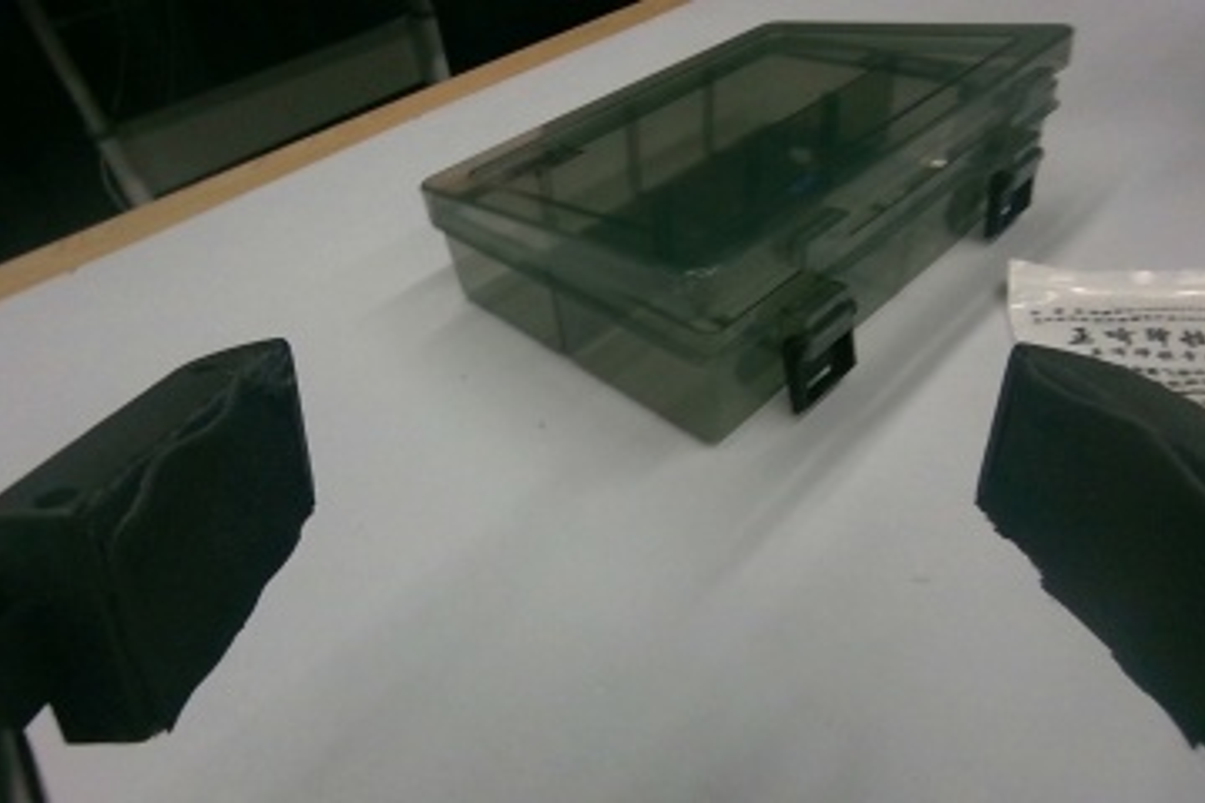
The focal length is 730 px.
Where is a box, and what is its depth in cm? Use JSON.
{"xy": [761, 259], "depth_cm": 17.6}
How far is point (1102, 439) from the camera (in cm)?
7.3
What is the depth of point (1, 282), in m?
0.383
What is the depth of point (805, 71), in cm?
32.4
